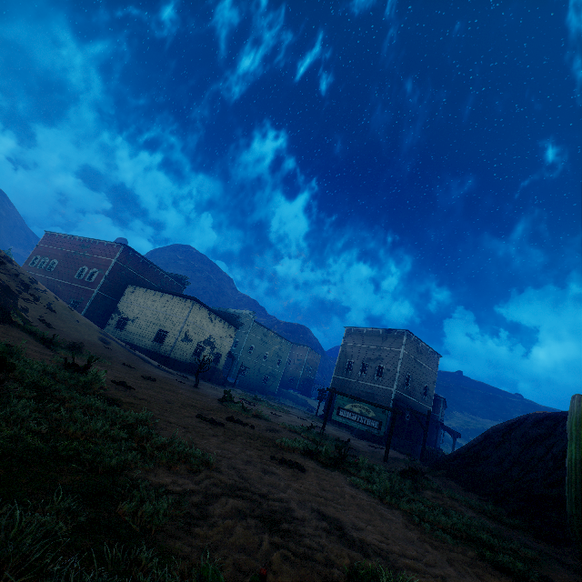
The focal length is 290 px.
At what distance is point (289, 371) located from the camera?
233 feet

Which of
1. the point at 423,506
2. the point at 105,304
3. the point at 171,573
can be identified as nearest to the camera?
the point at 171,573

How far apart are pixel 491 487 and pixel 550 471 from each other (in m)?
2.38

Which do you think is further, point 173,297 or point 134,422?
point 173,297

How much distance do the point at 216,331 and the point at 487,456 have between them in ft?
94.5

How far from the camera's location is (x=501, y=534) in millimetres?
5785

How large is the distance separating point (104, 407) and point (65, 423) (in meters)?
1.07

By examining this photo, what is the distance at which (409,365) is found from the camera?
3011cm

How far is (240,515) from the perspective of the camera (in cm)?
301

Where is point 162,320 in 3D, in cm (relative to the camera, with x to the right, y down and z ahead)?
(-1358, 312, 3070)

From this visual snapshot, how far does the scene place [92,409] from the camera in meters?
4.69

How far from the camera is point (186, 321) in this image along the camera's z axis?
30.0 metres

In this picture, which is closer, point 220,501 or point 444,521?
point 220,501

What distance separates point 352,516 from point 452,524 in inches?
117

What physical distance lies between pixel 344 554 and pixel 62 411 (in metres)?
3.82

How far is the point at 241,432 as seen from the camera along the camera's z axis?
7449mm

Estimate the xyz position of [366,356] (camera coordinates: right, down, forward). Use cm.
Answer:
(837, 727, 3209)

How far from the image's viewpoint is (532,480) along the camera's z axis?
8594 mm

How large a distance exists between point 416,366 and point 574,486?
90.4ft

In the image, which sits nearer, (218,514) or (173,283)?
(218,514)

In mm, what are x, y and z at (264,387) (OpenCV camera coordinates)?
(-4993, 18024, 54156)

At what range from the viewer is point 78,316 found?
61.5 ft

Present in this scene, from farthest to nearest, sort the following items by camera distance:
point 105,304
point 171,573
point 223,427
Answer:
point 105,304 > point 223,427 > point 171,573
